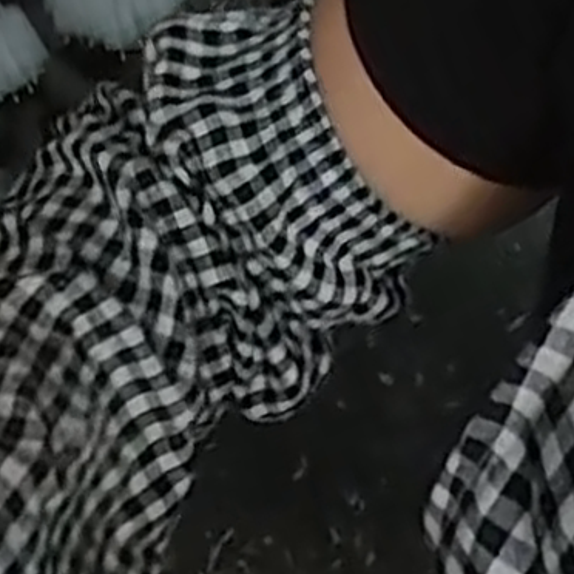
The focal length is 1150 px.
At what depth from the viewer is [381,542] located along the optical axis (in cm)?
127.1

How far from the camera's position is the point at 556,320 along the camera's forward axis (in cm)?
27.1

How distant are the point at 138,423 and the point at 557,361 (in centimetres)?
12.1

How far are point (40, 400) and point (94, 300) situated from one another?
36mm

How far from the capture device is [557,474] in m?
0.28

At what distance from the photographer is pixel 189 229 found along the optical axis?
0.35 m

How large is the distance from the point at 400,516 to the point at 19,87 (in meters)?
0.67

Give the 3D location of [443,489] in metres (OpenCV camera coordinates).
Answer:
(0.043, 0.057, 0.326)

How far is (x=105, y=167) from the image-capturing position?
0.34 m

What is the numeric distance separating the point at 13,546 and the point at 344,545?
1048mm

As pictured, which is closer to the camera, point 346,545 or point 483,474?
point 483,474

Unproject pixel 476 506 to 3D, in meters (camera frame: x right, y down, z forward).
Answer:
(0.050, 0.059, 0.312)

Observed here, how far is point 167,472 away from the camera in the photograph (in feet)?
1.10

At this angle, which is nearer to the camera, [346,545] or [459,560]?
[459,560]

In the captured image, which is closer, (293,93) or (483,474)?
(483,474)

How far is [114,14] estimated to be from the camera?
90.6cm

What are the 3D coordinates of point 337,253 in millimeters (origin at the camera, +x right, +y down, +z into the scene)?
(16, -11, 364)

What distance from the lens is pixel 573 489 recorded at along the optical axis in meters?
0.27

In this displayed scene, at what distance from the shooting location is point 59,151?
1.202 feet

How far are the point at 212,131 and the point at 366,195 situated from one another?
0.166 ft

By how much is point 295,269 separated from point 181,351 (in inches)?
2.00

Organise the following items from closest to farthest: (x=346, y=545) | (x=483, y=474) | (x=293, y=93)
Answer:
1. (x=483, y=474)
2. (x=293, y=93)
3. (x=346, y=545)

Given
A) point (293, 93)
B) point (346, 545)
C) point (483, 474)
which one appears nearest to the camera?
point (483, 474)
